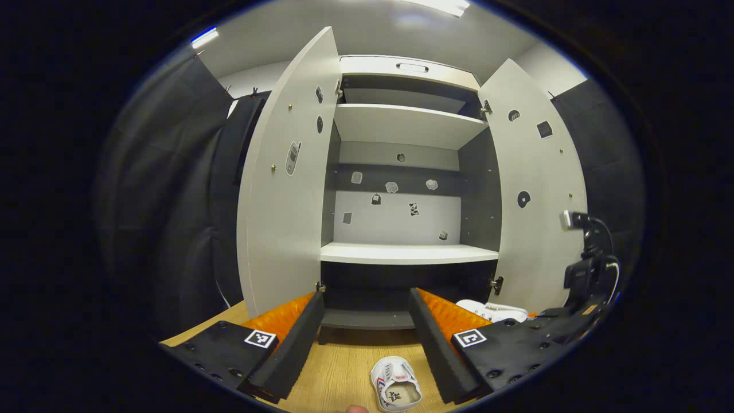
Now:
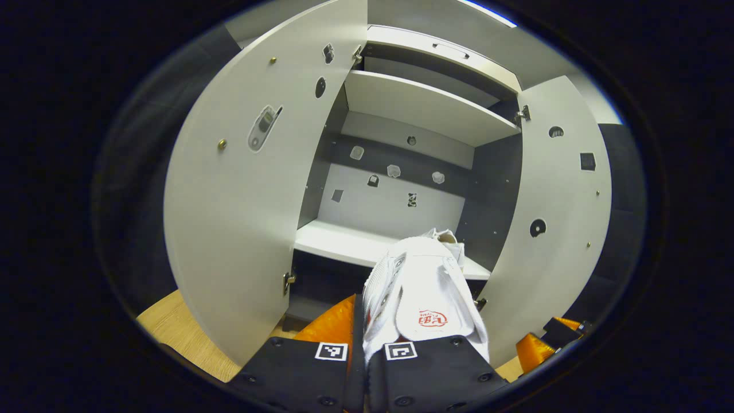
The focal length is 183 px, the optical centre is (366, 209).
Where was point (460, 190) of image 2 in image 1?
[454, 191]
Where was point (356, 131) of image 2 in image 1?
[352, 158]
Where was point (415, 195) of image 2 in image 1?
[415, 204]
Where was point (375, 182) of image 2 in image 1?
[378, 200]
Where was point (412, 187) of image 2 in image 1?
[411, 198]
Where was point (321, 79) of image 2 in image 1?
[319, 117]
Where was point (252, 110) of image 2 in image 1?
[285, 146]
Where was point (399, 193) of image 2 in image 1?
[401, 205]
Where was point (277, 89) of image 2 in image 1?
[295, 130]
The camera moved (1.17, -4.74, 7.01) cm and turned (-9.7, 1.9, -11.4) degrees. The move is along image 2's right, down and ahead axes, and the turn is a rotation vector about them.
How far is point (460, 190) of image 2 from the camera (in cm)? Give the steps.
Match in image 1: (454, 191)
Lens distortion: too large to triangulate
Depth by eye ≈ 62.0 cm
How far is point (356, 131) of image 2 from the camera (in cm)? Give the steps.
Match in image 1: (352, 158)
Lens distortion: too large to triangulate
Depth by eye ≈ 58.1 cm
